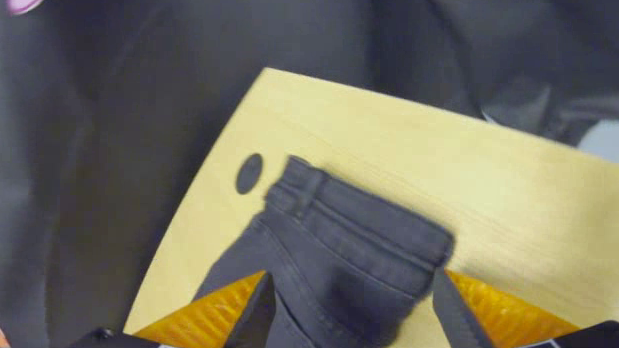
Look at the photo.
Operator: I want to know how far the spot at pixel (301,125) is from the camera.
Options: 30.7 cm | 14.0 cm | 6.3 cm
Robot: 30.7 cm
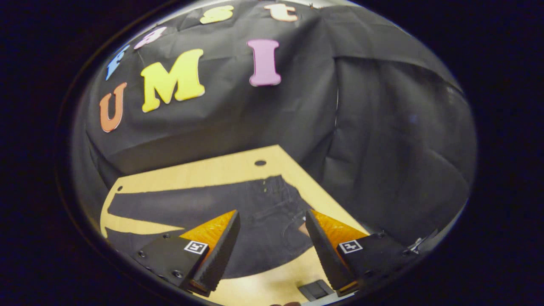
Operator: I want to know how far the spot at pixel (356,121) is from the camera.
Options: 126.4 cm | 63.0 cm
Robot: 63.0 cm
